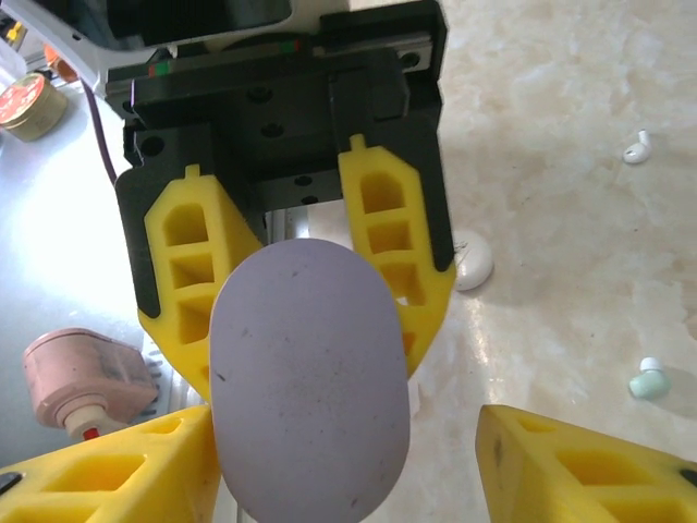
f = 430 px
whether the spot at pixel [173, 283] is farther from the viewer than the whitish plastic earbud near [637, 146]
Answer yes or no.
no
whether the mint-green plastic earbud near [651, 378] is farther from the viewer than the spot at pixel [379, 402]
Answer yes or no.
yes
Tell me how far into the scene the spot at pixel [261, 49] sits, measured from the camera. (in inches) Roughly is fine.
roughly 4 in
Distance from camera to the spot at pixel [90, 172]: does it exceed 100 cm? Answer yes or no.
no
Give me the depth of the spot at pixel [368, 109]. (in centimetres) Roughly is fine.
roughly 11 cm
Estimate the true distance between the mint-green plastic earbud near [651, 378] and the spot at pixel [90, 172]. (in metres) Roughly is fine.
roughly 0.63 m
